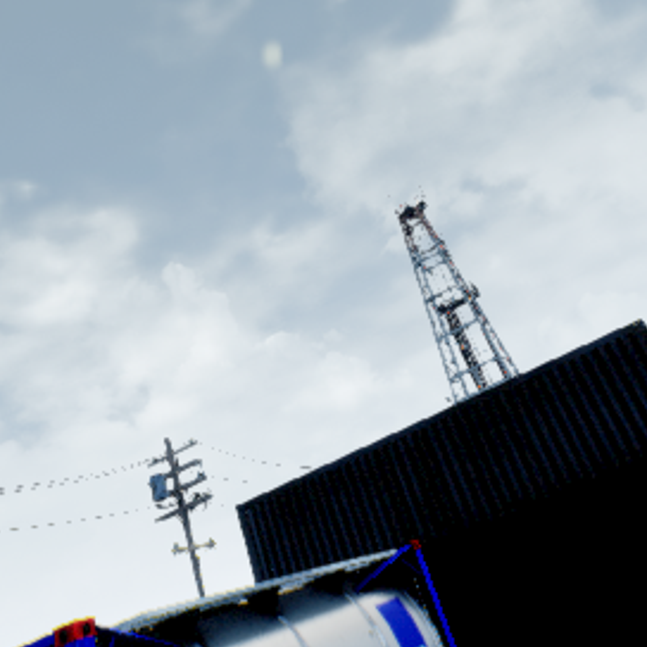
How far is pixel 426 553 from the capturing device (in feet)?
51.3

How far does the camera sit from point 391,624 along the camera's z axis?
35.2ft

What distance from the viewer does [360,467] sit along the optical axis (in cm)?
2121

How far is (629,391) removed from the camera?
18.1 metres

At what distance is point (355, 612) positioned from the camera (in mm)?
10342

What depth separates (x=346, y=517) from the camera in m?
21.2

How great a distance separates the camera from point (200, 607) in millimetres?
8776

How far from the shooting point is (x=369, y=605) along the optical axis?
35.2ft
